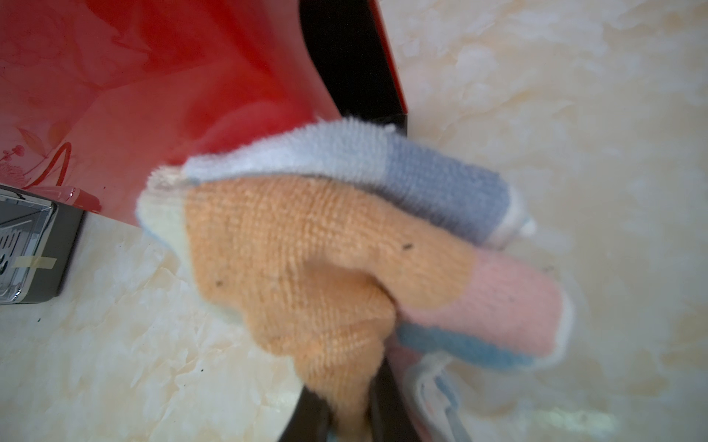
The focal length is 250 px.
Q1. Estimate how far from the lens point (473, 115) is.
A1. Roughly 16.8 centimeters from the viewpoint.

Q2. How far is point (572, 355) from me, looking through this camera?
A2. The camera is 11.7 centimeters from point (572, 355).

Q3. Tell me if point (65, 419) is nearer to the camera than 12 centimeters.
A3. No

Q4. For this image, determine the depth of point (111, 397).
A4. Point (111, 397) sits about 22.4 centimeters away.

